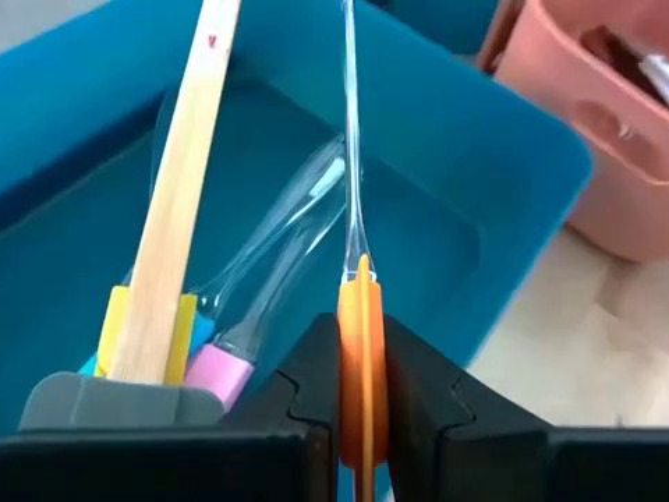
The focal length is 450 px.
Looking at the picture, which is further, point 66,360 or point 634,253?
point 634,253

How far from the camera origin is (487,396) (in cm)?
6.7

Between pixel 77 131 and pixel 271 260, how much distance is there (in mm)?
103

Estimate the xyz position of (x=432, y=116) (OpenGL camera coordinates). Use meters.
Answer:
(0.046, 0.063, -0.215)

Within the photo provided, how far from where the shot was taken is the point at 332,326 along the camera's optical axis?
97 mm

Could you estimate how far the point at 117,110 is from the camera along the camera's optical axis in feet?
0.68

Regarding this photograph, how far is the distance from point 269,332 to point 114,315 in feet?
0.19

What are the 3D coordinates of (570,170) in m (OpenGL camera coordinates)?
(0.092, 0.031, -0.179)

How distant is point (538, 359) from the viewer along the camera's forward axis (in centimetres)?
20.1

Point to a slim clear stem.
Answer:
(350, 154)

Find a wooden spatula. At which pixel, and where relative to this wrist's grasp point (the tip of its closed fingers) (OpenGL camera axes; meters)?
[179, 209], offset (-0.062, 0.035, -0.051)

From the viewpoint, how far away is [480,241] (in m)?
0.23

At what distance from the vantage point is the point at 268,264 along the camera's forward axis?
0.20 meters

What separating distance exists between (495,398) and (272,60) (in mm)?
227

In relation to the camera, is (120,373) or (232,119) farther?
(232,119)

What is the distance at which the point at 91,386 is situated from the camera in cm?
13.7

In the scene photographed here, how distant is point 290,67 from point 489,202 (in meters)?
0.13

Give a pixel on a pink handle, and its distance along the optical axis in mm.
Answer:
[262,301], 188 mm

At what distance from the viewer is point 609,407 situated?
195 mm

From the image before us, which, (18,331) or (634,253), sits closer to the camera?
(18,331)
